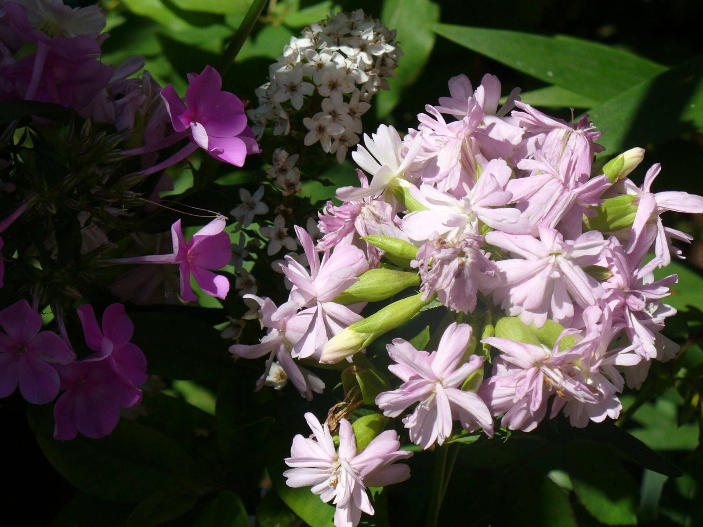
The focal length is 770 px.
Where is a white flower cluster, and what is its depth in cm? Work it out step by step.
Pixel: (334, 78)
Endpoints: (258, 137), (385, 26)
Span in the image = √((385 − 258)² + (137 − 26)²) = 169 px
Actual span ≈ 4.3 cm
Distance from the camera = focal length × actual span / span in the image = 770 × 4.3 / 169 = 19.6 cm
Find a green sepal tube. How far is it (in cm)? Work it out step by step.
Pixel: (372, 328)
Endpoints: (320, 359), (432, 296)
Span in the image = √((432 − 320)² + (359 − 296)²) = 129 px
Actual span ≈ 2.5 cm
Distance from the camera = focal length × actual span / span in the image = 770 × 2.5 / 129 = 14.9 cm
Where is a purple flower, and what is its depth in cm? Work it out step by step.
Pixel: (320, 293)
Endpoints: (304, 358), (337, 247)
Span in the image = √((337 − 304)² + (358 − 247)²) = 116 px
Actual span ≈ 2.3 cm
Distance from the camera = focal length × actual span / span in the image = 770 × 2.3 / 116 = 15.3 cm
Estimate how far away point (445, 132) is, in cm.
15.5
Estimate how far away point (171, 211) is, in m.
0.195
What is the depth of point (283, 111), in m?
0.194
